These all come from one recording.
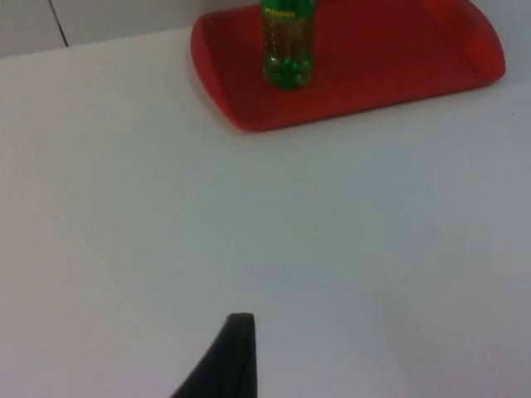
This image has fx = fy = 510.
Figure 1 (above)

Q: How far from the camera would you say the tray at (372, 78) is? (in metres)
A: 0.636 m
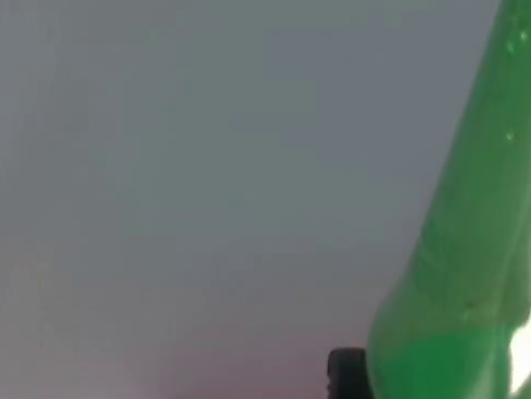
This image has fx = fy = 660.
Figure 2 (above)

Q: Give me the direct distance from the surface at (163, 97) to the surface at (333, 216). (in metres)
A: 0.128 m
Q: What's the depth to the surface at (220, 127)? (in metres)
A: 0.381 m
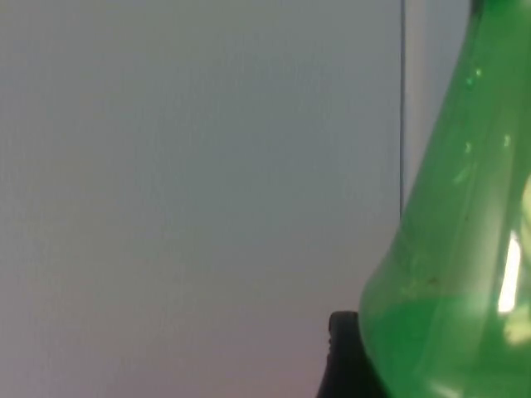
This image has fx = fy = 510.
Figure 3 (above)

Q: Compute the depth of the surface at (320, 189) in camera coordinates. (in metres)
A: 0.244 m
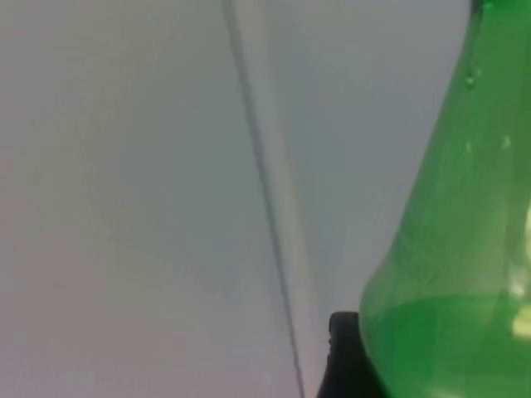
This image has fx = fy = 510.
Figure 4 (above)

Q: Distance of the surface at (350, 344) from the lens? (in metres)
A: 0.099 m
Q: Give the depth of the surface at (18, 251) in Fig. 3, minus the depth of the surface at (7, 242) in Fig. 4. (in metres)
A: -0.067 m
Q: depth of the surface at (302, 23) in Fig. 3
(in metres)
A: 0.215 m
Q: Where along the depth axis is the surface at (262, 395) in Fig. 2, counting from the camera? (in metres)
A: 0.511 m
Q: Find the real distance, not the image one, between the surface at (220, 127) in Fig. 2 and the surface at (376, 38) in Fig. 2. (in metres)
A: 0.099 m
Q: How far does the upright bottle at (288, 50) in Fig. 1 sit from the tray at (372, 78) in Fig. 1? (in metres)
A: 0.119 m
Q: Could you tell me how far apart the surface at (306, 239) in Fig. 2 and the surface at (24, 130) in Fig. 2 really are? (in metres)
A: 0.181 m
